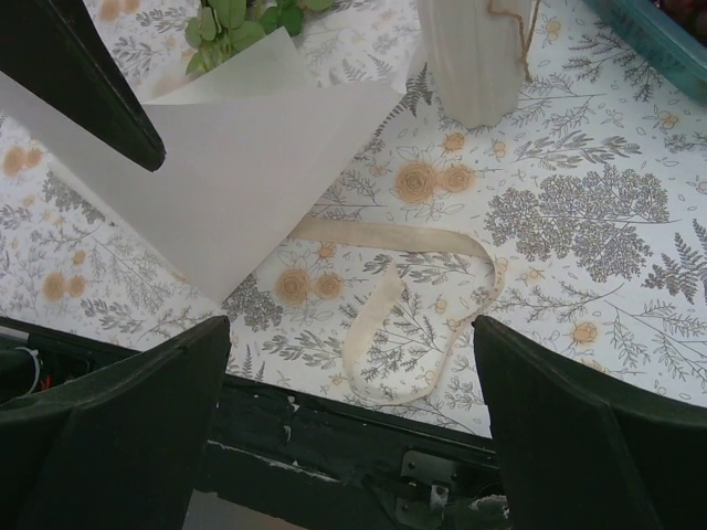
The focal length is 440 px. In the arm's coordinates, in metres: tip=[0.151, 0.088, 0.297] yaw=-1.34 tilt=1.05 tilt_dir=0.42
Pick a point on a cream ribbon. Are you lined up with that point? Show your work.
Cream ribbon: at (345, 232)
Going straight down, the gripper lands at: (446, 331)
Offset right in the picture ≈ -0.103 m
Offset up in the picture ≈ 0.104 m
Picture right, in the arm's axes = (cos(yaw), sin(yaw)) = (cos(-1.34), sin(-1.34)) = (0.229, -0.973)
Picture up, in the arm's axes = (-sin(yaw), cos(yaw)) = (0.973, 0.229)
Move = offset right · picture right + offset up · picture up = -0.103 · (0.229, -0.973) + 0.104 · (0.973, 0.229) = (0.078, 0.124) m
Target = tip + move = (0.151, 0.088) + (0.078, 0.124) = (0.229, 0.212) m
Distance to move = √(0.078² + 0.124²) = 0.146 m
Lined up (within 0.02 m)? 0.146 ≥ 0.02, so no
